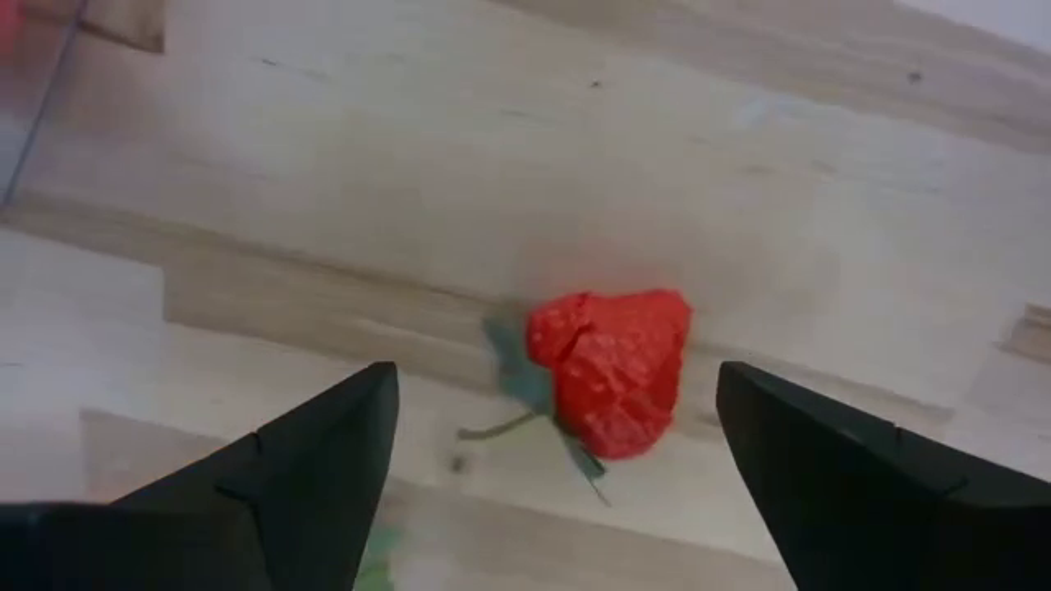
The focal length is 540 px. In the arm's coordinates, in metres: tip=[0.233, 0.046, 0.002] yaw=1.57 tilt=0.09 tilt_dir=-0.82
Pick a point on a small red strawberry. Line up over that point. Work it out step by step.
Small red strawberry: pixel (608, 391)
Where the gripper would land: (576, 385)
Offset right in the picture: about 0.006 m
Offset up in the picture: about 0.003 m
Picture right, in the arm's axes = (cos(yaw), sin(yaw)) = (cos(1.57), sin(1.57)) = (0.001, 1.000)
Picture up, in the arm's axes = (-sin(yaw), cos(yaw)) = (-1.000, 0.001)
Move = offset right * picture right + offset up * picture up = 0.006 * (0.001, 1.000) + 0.003 * (-1.000, 0.001) = (-0.003, 0.006) m
Target = tip + move = (0.233, 0.046) + (-0.003, 0.006) = (0.230, 0.052) m
Distance to move = sqrt((-0.003)^2 + 0.006^2) = 0.007 m
Lined up before moving (within 0.02 m)? 0.007 < 0.02, so yes
